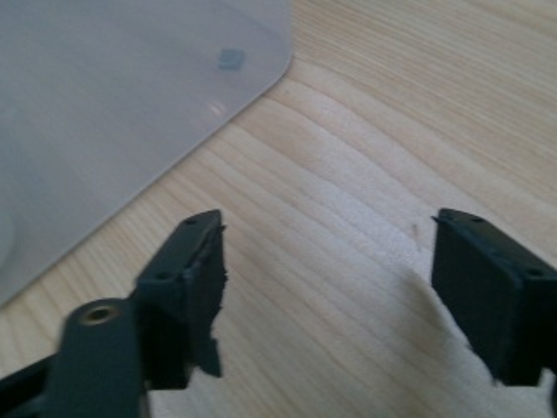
> Which of the spot at pixel (169, 141) and the spot at pixel (145, 331) is the camera farther from?
The spot at pixel (169, 141)
> Does the box seen at (60, 105) appear closer to the camera than the spot at pixel (542, 101) in this picture?
No
> From the camera, how far is the spot at pixel (180, 256) (centimeters)?
Approximately 7.4 cm
> What's the depth to the spot at pixel (225, 349) (centimeters)?
Approximately 10.7 cm
> Is the spot at pixel (129, 74) nearer than 9 cm to the camera or not?
No
